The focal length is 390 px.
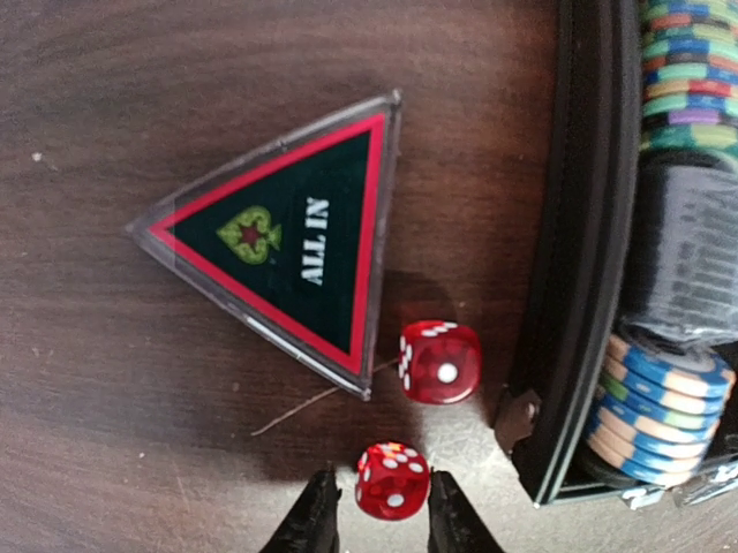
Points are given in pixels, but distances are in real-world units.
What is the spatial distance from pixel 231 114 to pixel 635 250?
0.096 metres

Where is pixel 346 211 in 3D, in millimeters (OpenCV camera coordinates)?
(-7, -17, 85)

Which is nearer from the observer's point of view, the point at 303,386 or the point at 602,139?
the point at 602,139

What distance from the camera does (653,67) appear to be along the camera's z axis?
62 millimetres

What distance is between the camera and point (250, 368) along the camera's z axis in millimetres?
92

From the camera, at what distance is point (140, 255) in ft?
0.276

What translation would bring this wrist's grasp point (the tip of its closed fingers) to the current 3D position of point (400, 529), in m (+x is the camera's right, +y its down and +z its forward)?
(0.006, 0.023, 0.013)

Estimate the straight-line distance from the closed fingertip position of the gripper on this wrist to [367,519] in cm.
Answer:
2.1

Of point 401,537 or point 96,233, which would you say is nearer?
point 96,233

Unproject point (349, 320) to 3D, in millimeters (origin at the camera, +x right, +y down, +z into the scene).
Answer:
(-7, 7, 89)

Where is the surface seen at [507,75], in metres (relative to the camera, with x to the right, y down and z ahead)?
(0.034, -0.055, 0.087)

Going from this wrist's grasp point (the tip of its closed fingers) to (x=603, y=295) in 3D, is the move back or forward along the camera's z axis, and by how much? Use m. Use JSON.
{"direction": "back", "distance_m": 0.026}

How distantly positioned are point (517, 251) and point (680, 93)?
0.184ft

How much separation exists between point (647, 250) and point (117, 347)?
129 mm

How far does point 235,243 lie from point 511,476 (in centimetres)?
10.4

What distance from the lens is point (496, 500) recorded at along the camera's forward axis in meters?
0.109

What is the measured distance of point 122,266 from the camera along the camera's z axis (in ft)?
0.275

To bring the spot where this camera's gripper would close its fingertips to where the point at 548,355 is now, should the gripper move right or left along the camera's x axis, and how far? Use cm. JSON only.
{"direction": "right", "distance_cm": 3.7}

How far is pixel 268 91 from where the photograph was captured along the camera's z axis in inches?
3.21

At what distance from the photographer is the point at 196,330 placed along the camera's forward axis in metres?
0.089

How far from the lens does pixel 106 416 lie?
0.293 feet

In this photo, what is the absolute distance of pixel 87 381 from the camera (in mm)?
87

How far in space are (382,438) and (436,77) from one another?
0.309ft

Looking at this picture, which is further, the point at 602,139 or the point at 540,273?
the point at 540,273

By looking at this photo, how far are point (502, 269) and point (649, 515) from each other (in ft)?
0.470
